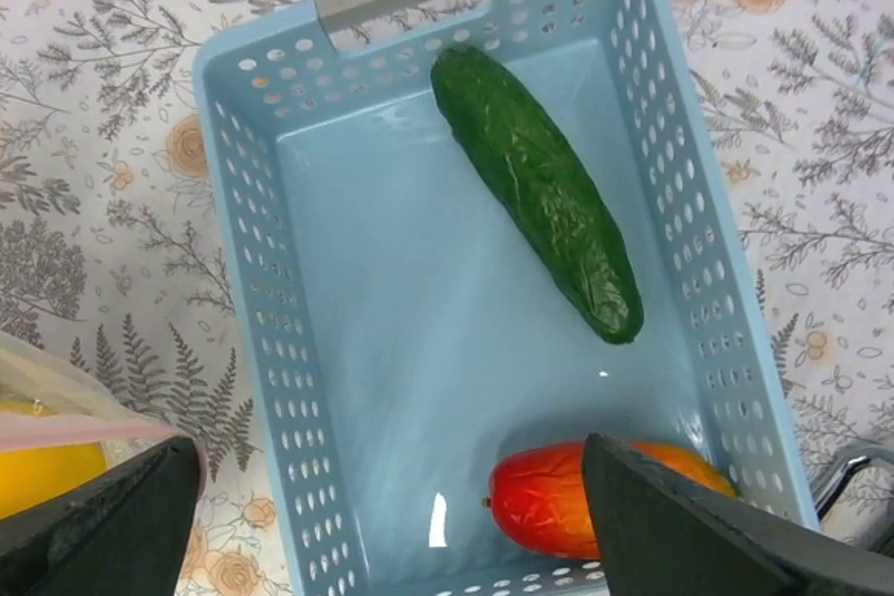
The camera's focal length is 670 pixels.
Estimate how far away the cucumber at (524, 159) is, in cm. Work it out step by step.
True size ≈ 17.0 cm
Opposite edges: (446, 49), (641, 325)
Size in the image = √((641 - 446)² + (325 - 49)²) = 338 px
Distance from the camera = focal length × true size / size in the image = 670 × 17.0 / 338 = 33.7 cm
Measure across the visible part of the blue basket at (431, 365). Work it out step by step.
True size ≈ 20.9 cm
Opposite edges: (249, 358), (743, 258)
Size in the image = √((743 - 249)² + (358 - 258)²) = 504 px
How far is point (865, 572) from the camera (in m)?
0.072
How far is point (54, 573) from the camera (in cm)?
8.6
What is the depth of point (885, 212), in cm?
32.8
